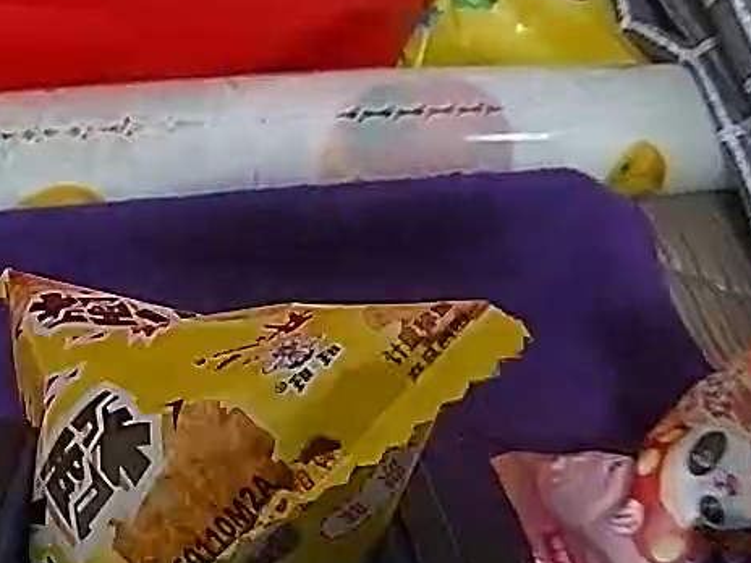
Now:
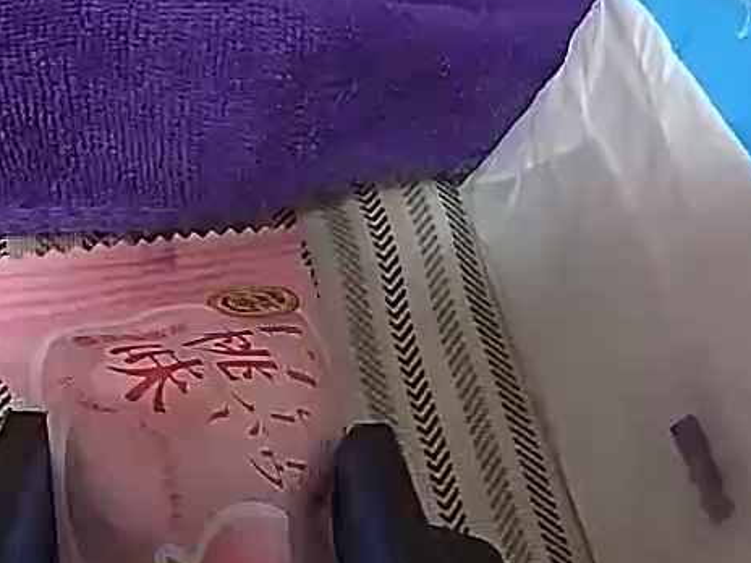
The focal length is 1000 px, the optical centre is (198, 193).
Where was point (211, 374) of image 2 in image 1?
out of view
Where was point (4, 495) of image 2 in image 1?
on the gripper
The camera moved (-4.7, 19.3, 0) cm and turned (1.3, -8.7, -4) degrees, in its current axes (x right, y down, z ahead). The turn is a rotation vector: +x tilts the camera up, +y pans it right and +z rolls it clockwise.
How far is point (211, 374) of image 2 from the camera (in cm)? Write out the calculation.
In image 1: out of view, so can't triangulate
Depth ≈ 12.1 cm
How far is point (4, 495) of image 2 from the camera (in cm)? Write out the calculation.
In image 1: it moves with the camera, so can't triangulate
Depth ≈ 9.6 cm
